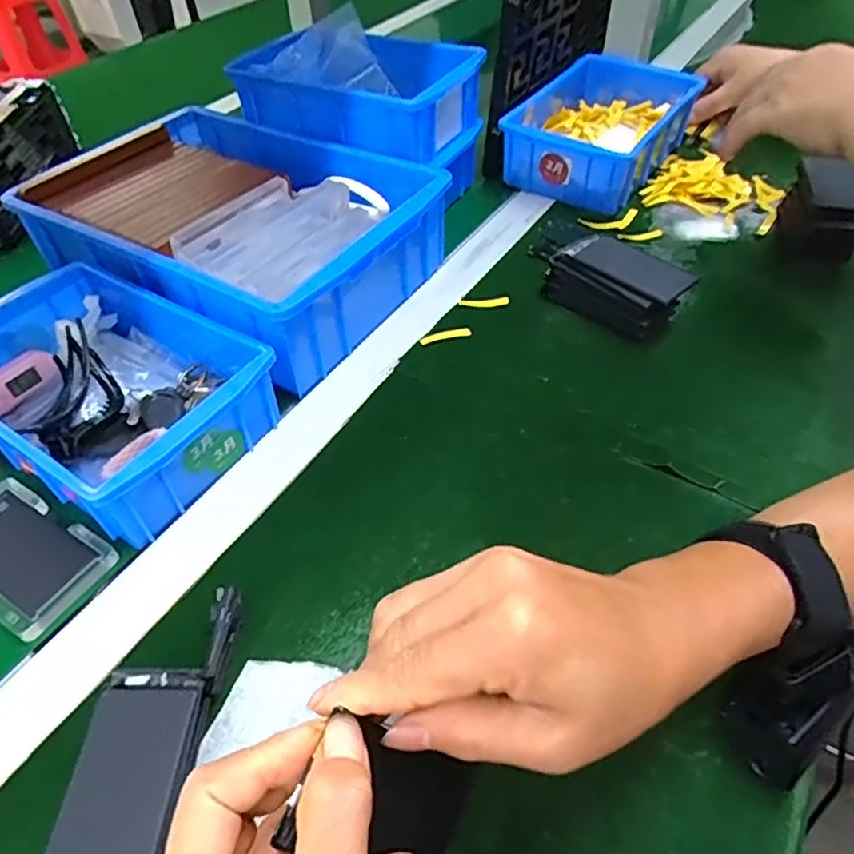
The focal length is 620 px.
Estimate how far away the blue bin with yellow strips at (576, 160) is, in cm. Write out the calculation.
Opposite edges: (508, 112), (661, 164)
Real span ≈ 16.9 cm
Span in pixels = √((661 − 508)² + (164 − 112)²) = 162 px
Distance from the camera = focal length × real span / span in pixels = 620 × 16.9 / 162 = 64.7 cm
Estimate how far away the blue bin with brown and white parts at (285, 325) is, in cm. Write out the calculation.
Opposite edges: (11, 190), (343, 360)
Real span ≈ 30.7 cm
Span in pixels = √((343 − 11)² + (360 − 190)²) = 373 px
Distance from the camera = focal length × real span / span in pixels = 620 × 30.7 / 373 = 51.0 cm
